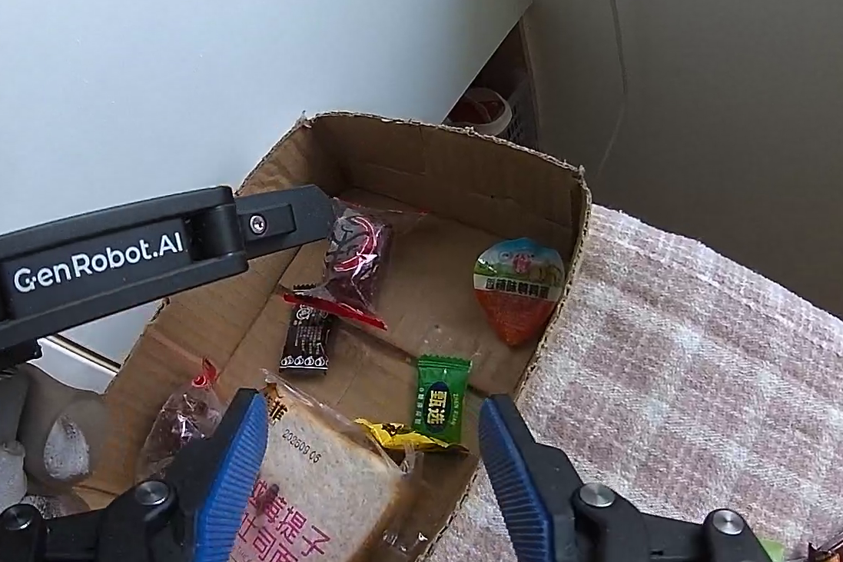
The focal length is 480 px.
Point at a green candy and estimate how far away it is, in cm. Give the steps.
Position in the image: (443, 404)
Edge pixels: (433, 437), (445, 355)
Size in pixels = √((445 - 433)² + (437 - 355)²) = 83 px
Real size ≈ 3.9 cm
Depth = focal length × real size / size in pixels = 480 × 3.9 / 83 = 22.6 cm
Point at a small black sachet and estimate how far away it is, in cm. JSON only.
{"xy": [310, 339], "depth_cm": 24.9}
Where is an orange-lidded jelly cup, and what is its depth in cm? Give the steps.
Position in the image: (517, 289)
Edge pixels: (495, 332), (534, 240)
Size in pixels = √((534 - 495)² + (332 - 240)²) = 100 px
Real size ≈ 4.6 cm
Depth = focal length × real size / size in pixels = 480 × 4.6 / 100 = 22.1 cm
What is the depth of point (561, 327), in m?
0.215
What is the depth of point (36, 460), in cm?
9.3
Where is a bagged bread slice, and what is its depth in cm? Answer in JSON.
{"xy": [316, 535], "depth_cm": 16.0}
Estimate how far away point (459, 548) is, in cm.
18.4
